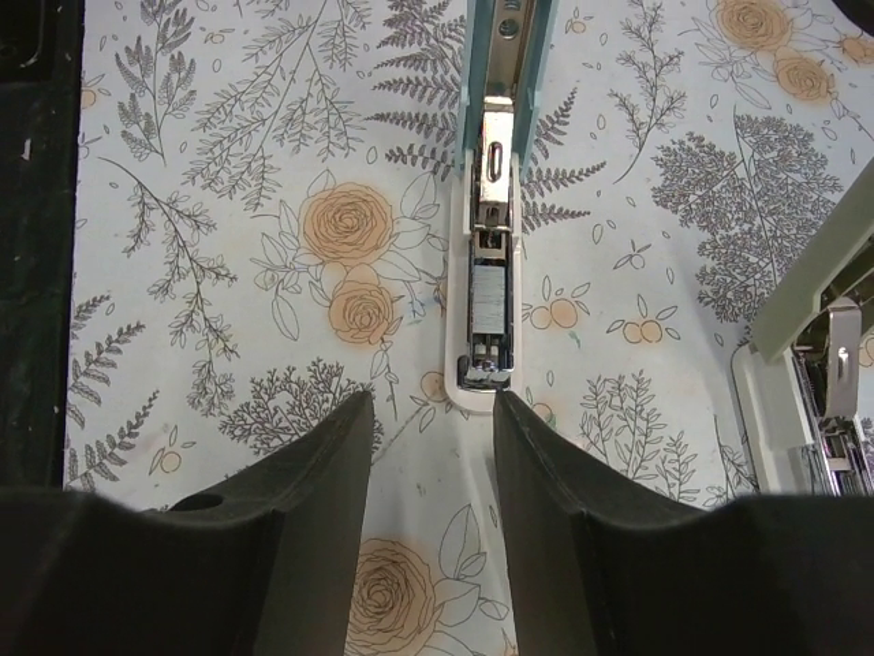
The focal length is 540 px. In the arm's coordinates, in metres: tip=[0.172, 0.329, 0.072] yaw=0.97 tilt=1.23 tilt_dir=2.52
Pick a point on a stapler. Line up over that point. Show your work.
Stapler: at (508, 30)
Going straight down, the gripper lands at: (426, 437)
Gap right in the picture: about 0.023 m
Gap up in the picture: about 0.120 m
Picture right, in the arm's axes = (cos(yaw), sin(yaw)) = (cos(0.97), sin(0.97)) = (0.565, 0.825)
Picture up, in the arm's axes = (-sin(yaw), cos(yaw)) = (-0.825, 0.565)
Move = gap right * picture right + gap up * picture up = 0.023 * (0.565, 0.825) + 0.120 * (-0.825, 0.565) = (-0.086, 0.087) m
New position = tip + move = (0.172, 0.329) + (-0.086, 0.087) = (0.086, 0.416) m
Length of the move = sqrt((-0.086)^2 + 0.087^2) = 0.122 m
Lined up before the move (within 0.02 m)? 0.122 >= 0.02, so no
